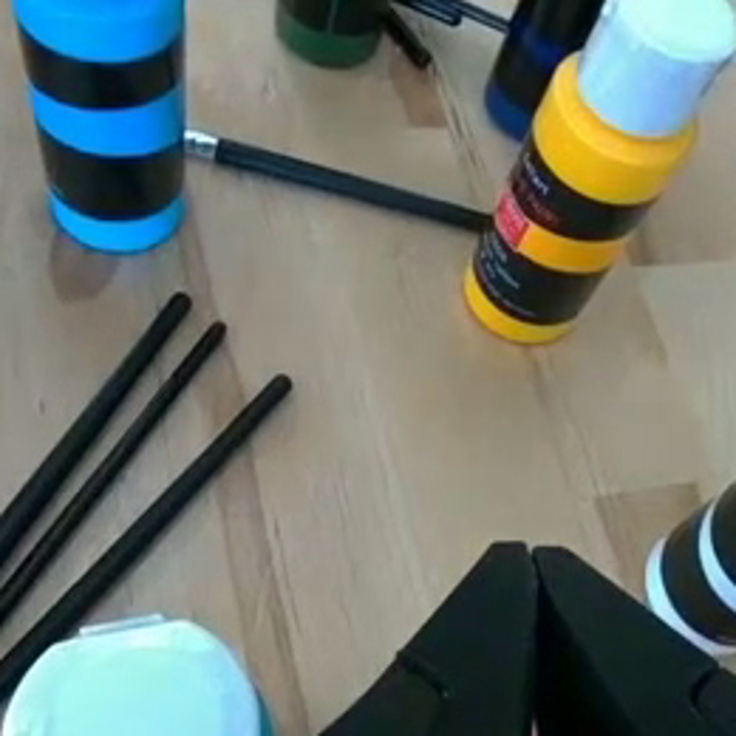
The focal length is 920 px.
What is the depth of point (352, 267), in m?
0.255
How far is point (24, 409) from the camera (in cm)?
21.4
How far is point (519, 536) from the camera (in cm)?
23.2
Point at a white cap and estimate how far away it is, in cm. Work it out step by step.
Pixel: (663, 41)
Edges: (601, 17), (708, 86)
Span in pixels = √((708 - 601)² + (86 - 17)²) = 127 px
True span ≈ 2.5 cm
Distance from the camera = focal length · true span / span in pixels = 920 · 2.5 / 127 = 18.1 cm
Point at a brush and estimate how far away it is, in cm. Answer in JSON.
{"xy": [117, 383], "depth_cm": 21.9}
